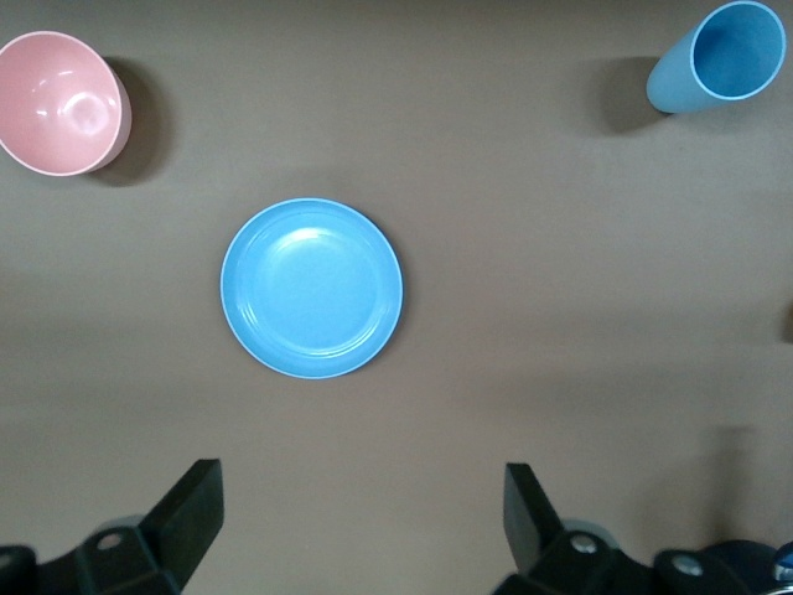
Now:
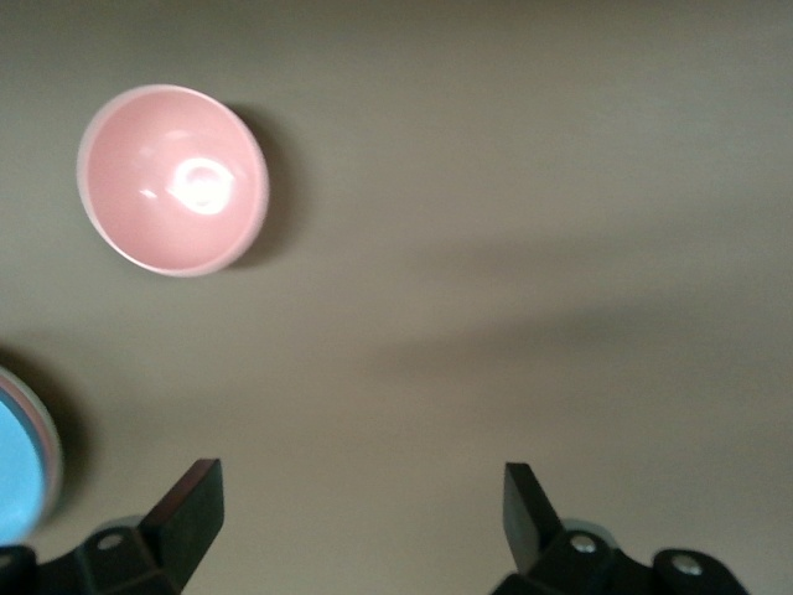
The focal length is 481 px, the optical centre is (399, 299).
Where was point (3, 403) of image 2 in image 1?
out of view
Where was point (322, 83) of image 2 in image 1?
[190, 53]
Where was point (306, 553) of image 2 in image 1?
[136, 428]
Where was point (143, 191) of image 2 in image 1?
[39, 112]
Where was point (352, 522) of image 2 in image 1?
[175, 407]
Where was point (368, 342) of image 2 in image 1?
[202, 259]
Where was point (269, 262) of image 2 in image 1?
[134, 184]
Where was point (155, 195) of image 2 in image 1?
[48, 116]
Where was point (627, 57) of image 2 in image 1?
[421, 66]
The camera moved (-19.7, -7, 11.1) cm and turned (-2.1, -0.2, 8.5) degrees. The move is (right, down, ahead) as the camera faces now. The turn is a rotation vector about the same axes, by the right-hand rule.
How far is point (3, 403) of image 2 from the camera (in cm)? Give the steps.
Same point in image 1: out of view, so can't triangulate
Depth by eye ≈ 39.7 cm
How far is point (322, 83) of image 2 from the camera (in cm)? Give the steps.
Same point in image 1: (190, 53)
Lens distortion: small
Without the rotation = (190, 53) rotated by (2.1, 0.2, -8.5) degrees = (152, 65)
Disparity in x = 152 - 322 = -170 px
Pixels from centre = 152 - 399 = -247 px
Depth = (focal length · move right - pixels from centre · move ahead) / disparity = (481 · (-19.7) - (-247) · 11.1) / (-170) = (-9475.7 - (-2741.7)) / (-170) = -6734 / (-170) = 39.6 cm
